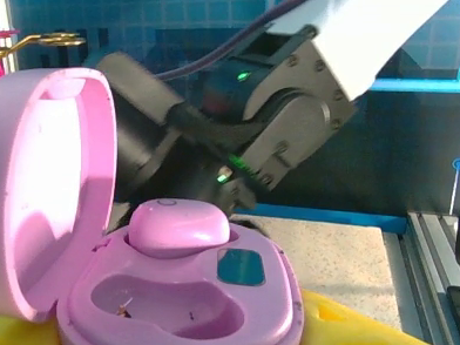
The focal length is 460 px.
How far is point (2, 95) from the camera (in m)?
0.06
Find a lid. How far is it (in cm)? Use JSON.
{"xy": [32, 187], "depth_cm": 8.1}
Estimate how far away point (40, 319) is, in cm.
6.9
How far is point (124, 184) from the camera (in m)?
0.24
